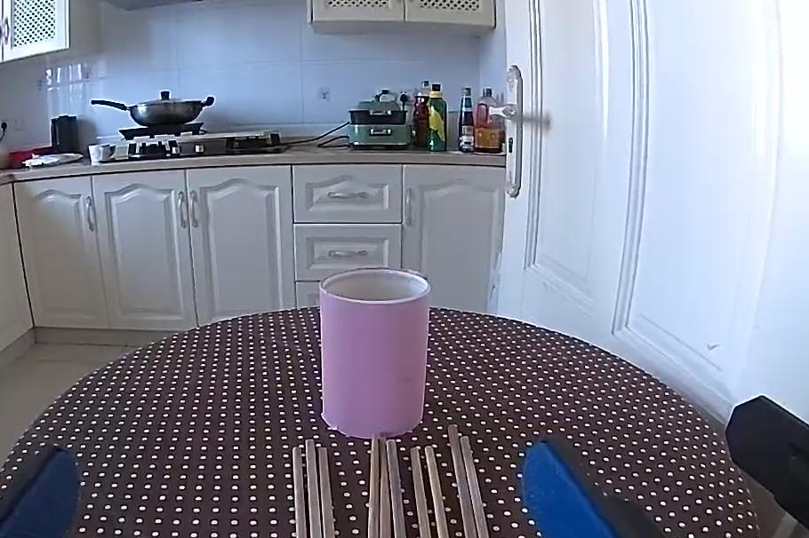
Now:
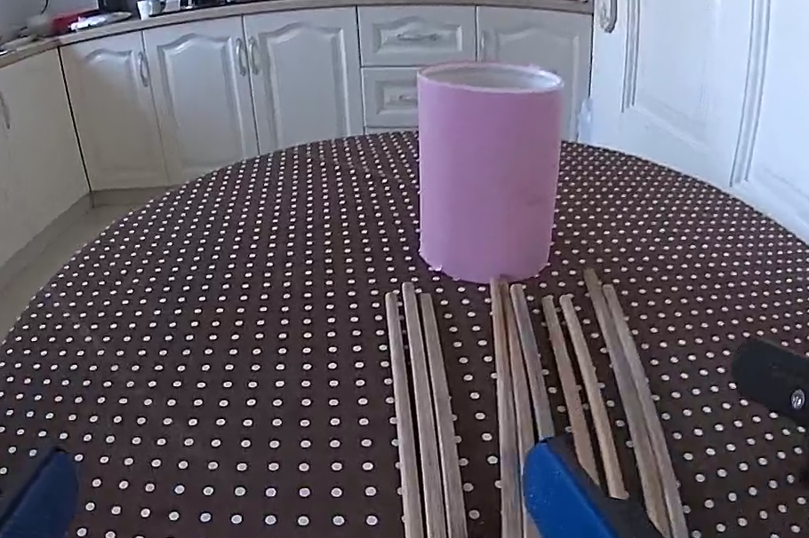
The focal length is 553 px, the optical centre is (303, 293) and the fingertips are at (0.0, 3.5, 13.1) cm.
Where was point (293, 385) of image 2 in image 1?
[224, 510]
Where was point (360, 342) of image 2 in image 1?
[273, 482]
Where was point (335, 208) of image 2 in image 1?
[259, 377]
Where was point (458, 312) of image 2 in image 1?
[346, 460]
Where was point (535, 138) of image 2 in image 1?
[410, 335]
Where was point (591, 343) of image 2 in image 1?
[444, 480]
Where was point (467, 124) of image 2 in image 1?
[357, 327]
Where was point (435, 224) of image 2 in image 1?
[333, 396]
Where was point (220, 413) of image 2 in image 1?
[173, 527]
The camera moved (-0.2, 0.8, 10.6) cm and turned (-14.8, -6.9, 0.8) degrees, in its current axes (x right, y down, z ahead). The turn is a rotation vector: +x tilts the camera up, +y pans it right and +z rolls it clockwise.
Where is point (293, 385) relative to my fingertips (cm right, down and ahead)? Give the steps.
Match in image 1: (224, 510)
Lens distortion: too large to triangulate
Estimated depth ~ 23.4 cm
Right of the camera = (x - centre x) * depth / focal length = (293 - 303) * 23.4 / 553 = -0.4 cm
Down from the camera = (y - centre y) * depth / focal length = (385 - 293) * 23.4 / 553 = 3.9 cm
Offset = (right, down, depth) - fingertips = (-0.4, 3.9, 23.4) - (0.0, 3.5, 13.1) = (-0.4, 0.4, 10.3) cm
If I closed now, would that point be between the fingertips? no
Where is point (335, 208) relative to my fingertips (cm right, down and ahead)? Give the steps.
Match in image 1: (259, 377)
Lens distortion: too large to triangulate
Estimated depth ~ 38.0 cm
Right of the camera = (x - centre x) * depth / focal length = (335 - 303) * 38.0 / 553 = 2.2 cm
Down from the camera = (y - centre y) * depth / focal length = (208 - 293) * 38.0 / 553 = -5.8 cm
Offset = (right, down, depth) - fingertips = (2.2, -5.8, 38.0) - (0.0, 3.5, 13.1) = (2.2, -9.3, 24.9) cm
If I closed now, would that point be between the fingertips? no
